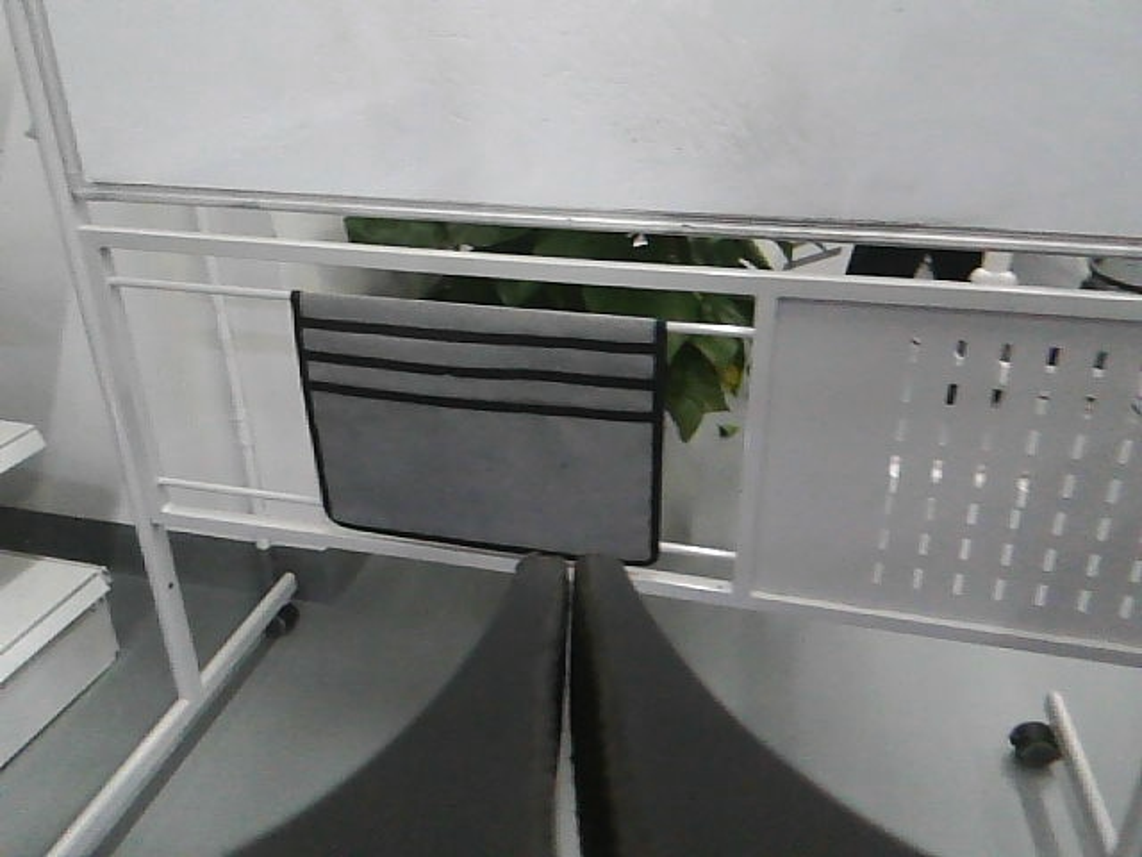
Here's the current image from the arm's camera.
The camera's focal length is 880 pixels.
Input: How wide does the grey fabric pocket measure?
Output: Approx. 36 cm.
